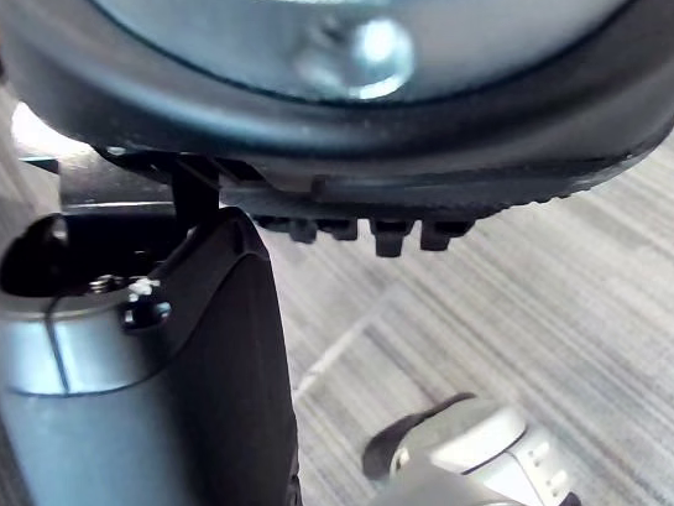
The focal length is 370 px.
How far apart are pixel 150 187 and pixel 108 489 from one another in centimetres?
4.2

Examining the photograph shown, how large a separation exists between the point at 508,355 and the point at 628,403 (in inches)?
6.00

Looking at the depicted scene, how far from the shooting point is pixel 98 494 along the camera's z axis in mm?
48

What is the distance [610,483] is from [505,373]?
166 mm

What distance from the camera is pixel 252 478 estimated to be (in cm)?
6.9

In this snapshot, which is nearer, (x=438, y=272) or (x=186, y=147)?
(x=186, y=147)

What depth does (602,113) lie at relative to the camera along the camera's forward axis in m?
0.054

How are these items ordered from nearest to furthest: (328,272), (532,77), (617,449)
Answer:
1. (532,77)
2. (617,449)
3. (328,272)

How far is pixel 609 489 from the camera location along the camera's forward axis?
1.455 ft

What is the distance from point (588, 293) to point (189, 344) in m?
0.627

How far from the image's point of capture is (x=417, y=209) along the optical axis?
0.077m

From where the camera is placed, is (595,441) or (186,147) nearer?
(186,147)

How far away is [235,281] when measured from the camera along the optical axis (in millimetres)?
64

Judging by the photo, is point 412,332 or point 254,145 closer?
point 254,145

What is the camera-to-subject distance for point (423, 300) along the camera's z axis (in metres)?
0.586

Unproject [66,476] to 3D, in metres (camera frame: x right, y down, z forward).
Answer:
(-0.035, 0.029, 0.047)

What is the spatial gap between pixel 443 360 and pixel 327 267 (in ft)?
0.772

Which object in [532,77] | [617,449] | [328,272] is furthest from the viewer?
[328,272]

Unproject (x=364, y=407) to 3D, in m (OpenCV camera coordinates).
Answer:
(0.040, 0.229, 0.547)

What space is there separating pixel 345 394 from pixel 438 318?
182 mm

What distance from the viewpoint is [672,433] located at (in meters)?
0.461

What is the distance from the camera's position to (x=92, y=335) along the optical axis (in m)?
0.042

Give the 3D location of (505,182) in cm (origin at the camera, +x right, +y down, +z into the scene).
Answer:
(2.8, -1.2, 6.4)
